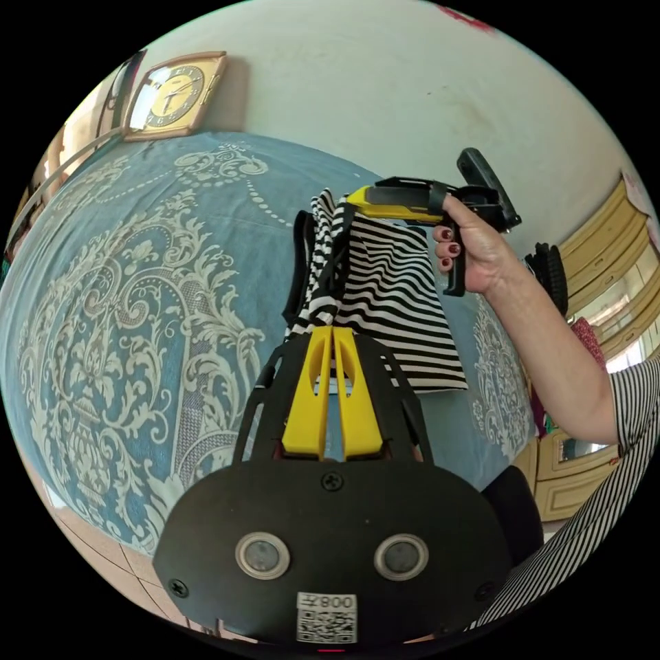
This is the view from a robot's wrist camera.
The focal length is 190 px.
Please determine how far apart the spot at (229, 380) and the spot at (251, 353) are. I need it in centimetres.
3.5 centimetres

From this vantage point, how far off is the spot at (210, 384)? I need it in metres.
0.156 metres

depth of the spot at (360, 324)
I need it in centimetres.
24.5 centimetres

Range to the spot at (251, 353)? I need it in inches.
7.3 inches

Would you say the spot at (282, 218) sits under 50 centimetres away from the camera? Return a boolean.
True

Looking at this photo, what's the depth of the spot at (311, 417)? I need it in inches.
2.8 inches

